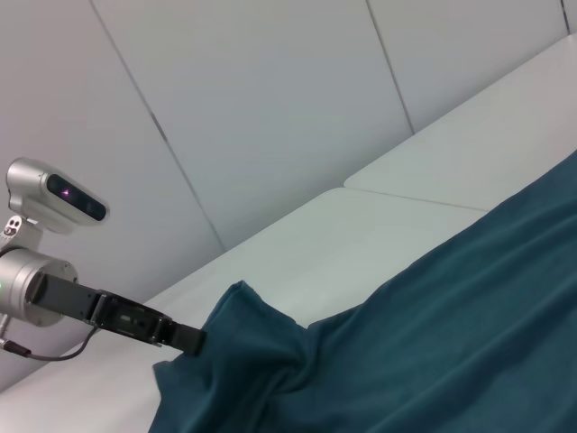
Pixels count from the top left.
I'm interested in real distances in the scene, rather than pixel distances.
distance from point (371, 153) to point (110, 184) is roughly 433 mm
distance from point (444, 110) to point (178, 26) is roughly 474 mm
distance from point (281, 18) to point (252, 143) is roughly 195 mm
